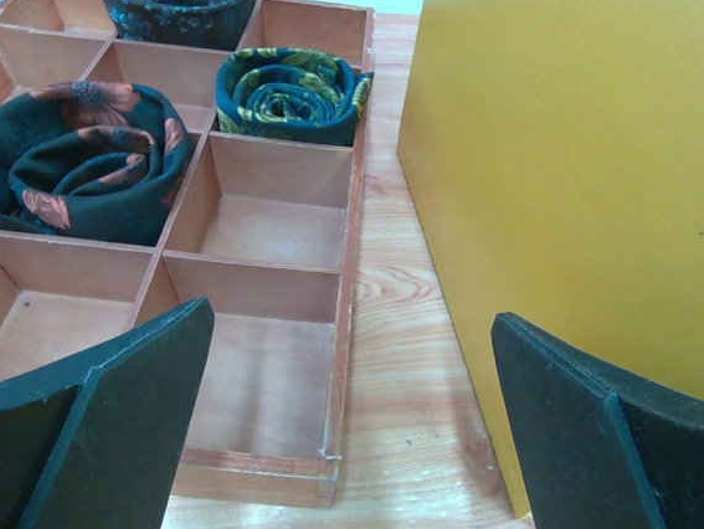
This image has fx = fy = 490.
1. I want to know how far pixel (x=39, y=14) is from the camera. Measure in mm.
Approximately 361 millimetres.
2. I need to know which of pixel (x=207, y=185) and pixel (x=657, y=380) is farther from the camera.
Pixel (x=207, y=185) is more distant.
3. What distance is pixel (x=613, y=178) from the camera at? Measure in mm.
About 129 millimetres.
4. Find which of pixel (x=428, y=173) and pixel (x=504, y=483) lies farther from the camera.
Farther: pixel (x=428, y=173)
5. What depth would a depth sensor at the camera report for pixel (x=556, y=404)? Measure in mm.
Estimated at 103 millimetres.
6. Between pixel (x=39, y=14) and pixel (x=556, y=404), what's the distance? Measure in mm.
Roughly 440 millimetres in a straight line.
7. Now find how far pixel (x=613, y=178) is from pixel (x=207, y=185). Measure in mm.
Estimated: 213 millimetres.
